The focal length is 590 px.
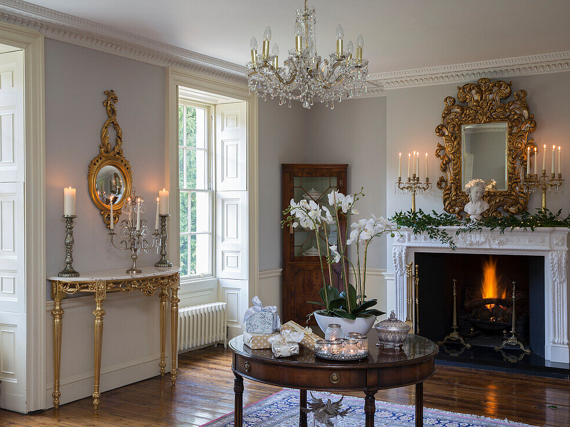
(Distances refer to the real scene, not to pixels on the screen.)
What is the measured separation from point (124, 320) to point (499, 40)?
415 cm

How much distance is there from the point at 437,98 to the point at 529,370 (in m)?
2.97

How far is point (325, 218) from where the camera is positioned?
10.8 ft

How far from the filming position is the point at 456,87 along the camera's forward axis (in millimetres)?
6393

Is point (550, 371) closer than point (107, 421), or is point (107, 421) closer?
point (107, 421)

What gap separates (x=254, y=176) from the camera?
667 cm

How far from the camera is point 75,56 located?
15.5 ft

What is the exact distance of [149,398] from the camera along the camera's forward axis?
15.6ft

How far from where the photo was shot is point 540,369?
5513 millimetres

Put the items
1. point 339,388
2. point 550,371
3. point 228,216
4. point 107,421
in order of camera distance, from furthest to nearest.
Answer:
point 228,216 > point 550,371 > point 107,421 > point 339,388

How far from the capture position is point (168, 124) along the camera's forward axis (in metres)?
5.62

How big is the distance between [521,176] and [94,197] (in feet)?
13.7

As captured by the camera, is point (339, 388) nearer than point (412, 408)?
Yes

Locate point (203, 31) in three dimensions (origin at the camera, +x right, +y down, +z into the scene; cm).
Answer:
(-68, -153, 496)

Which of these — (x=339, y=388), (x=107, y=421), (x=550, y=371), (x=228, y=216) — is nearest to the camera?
(x=339, y=388)

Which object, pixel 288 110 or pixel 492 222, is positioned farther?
pixel 288 110

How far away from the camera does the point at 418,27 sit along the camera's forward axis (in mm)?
4858

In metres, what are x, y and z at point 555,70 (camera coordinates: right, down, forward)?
(2.73, -1.44, 5.94)

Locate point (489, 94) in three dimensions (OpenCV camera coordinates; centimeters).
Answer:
(214, -125, 618)

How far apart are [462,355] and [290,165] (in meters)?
2.88

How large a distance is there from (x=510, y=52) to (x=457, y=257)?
2.19 meters

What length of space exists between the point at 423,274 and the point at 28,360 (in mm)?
3982

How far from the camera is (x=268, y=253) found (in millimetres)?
6913
